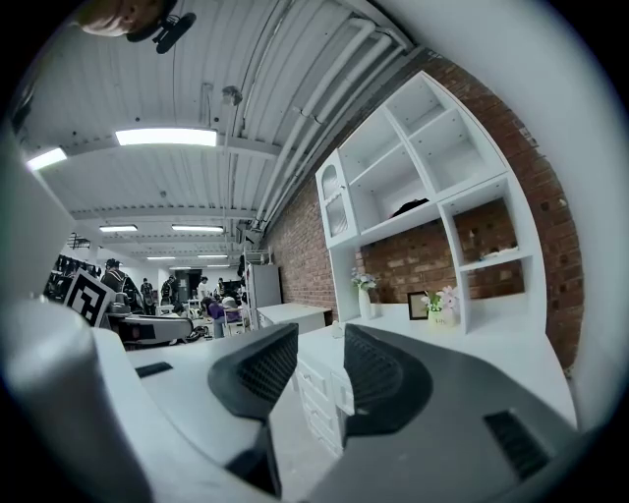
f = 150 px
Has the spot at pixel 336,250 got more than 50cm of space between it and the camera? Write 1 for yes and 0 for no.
1
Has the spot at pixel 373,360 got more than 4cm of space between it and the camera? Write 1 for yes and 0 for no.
1
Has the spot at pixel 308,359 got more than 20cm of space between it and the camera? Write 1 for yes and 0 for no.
1
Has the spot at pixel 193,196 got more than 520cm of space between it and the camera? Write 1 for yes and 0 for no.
0
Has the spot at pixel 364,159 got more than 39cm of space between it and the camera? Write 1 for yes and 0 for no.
1
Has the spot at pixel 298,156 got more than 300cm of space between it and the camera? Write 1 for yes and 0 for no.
0
